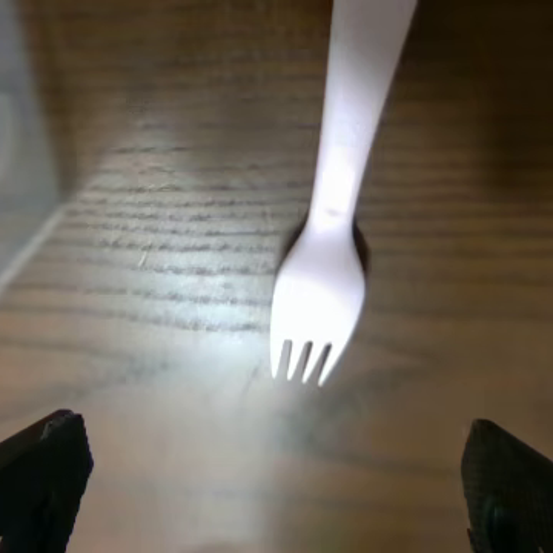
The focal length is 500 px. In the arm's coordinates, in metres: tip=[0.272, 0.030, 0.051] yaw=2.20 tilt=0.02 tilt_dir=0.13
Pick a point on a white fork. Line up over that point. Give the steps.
White fork: at (320, 289)
Spot straight below the gripper: (271, 311)
Gap right in the picture ≈ 0.013 m
Gap up in the picture ≈ 0.009 m
Picture right, in the arm's axes = (cos(yaw), sin(yaw)) = (cos(2.20), sin(2.20)) = (-0.589, 0.808)
Picture up, in the arm's axes = (-sin(yaw), cos(yaw)) = (-0.808, -0.589)
Move = gap right * picture right + gap up * picture up = 0.013 * (-0.589, 0.808) + 0.009 * (-0.808, -0.589) = (-0.015, 0.005) m
Target = tip + move = (0.272, 0.030) + (-0.015, 0.005) = (0.257, 0.035) m
Distance to move = sqrt((-0.015)^2 + 0.005^2) = 0.016 m
Already lined up (within 0.02 m)? 0.016 < 0.02, so yes
